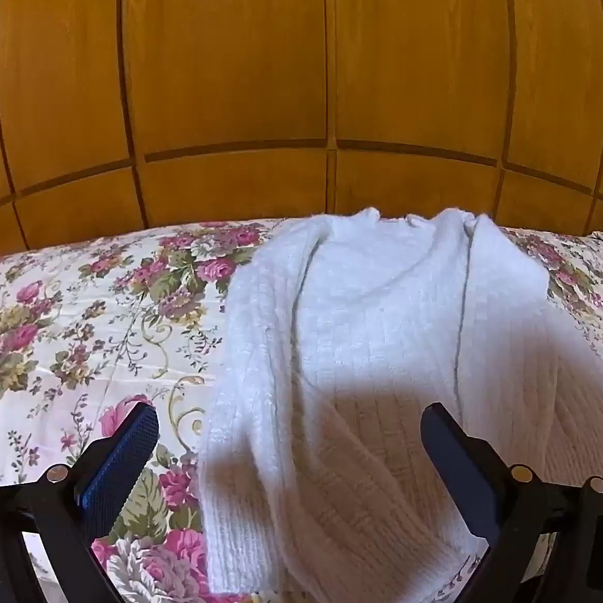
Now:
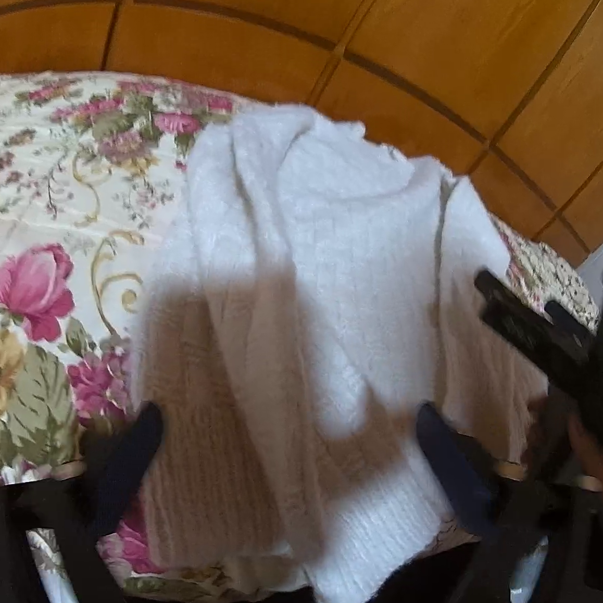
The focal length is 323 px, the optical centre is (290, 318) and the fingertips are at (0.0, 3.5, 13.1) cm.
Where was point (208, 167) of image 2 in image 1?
[236, 313]
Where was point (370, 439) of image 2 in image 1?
[375, 499]
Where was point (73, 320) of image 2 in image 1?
[160, 446]
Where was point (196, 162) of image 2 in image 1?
[229, 309]
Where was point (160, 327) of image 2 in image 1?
[216, 443]
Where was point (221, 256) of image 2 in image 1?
[248, 387]
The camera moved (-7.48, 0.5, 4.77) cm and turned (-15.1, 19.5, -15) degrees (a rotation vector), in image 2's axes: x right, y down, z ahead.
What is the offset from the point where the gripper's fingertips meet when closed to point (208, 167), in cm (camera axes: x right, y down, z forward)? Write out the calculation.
Same point in image 1: (236, 313)
Lens distortion: too large to triangulate
Estimated depth ≈ 21.0 cm
Right of the camera ≈ -5.9 cm
Down from the camera ≈ -10.9 cm
From the fingertips = (right, down, depth) - fingertips = (-5.9, -10.9, 21.0) - (0.0, 3.5, 13.1) = (-5.9, -14.4, 7.9) cm
Between the fingers? no
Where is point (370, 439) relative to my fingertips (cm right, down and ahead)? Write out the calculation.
Same point in image 1: (375, 499)
Lens distortion: large, but it mostly cancels out here
Corrected for the turn = (375, 499) rotated by (15.1, -19.5, 15) degrees = (227, 399)
Disparity in x = 227 - 370 = -143 px
Pixels from centre = 227 - 290 = -63 px
Depth = (focal length * move right - pixels from centre * move ahead) / disparity = (323 * (-7.48) - (-63) * 4.77) / (-143) = (-2416.04 - (-300.51)) / (-143) = -2115.53 / (-143) = 14.8 cm
Right of the camera ≈ 4.0 cm
Down from the camera ≈ 6.0 cm
From the fingertips = (right, down, depth) - fingertips = (4.0, 6.0, 14.8) - (0.0, 3.5, 13.1) = (4.0, 2.5, 1.7) cm
Between the fingers? no
